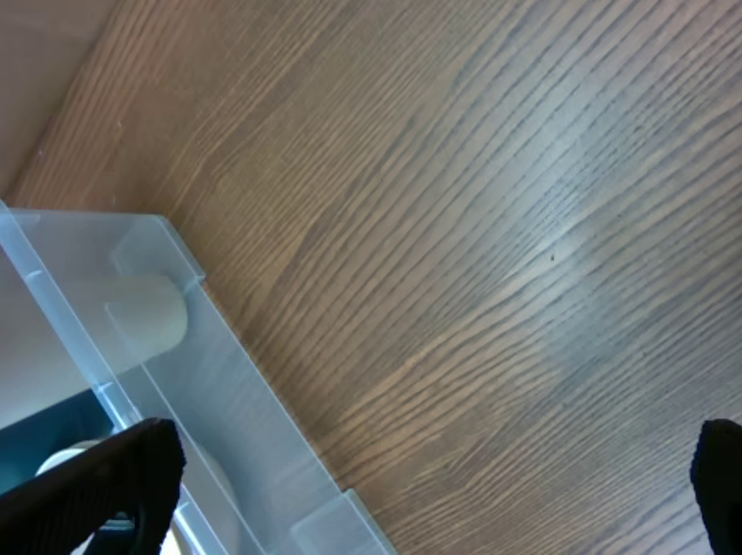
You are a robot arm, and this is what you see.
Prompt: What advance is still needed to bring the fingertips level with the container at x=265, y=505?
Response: 24.4 cm

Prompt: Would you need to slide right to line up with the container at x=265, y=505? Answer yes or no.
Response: No

